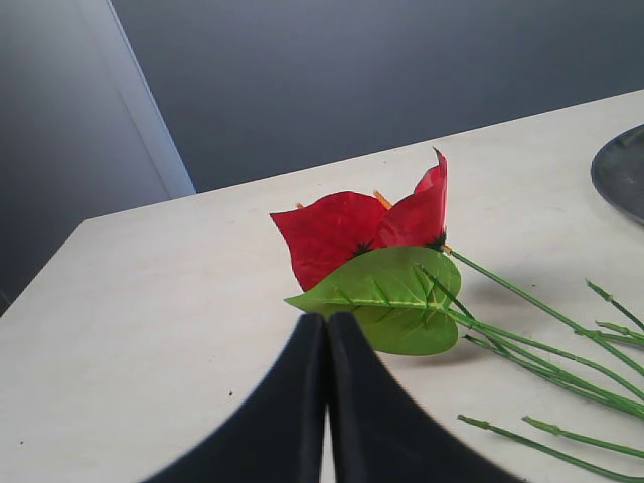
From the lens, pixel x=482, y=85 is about 39 in away.
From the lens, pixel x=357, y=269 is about 13 in away.
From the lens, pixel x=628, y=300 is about 14 in away.
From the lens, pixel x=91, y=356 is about 18 in away.
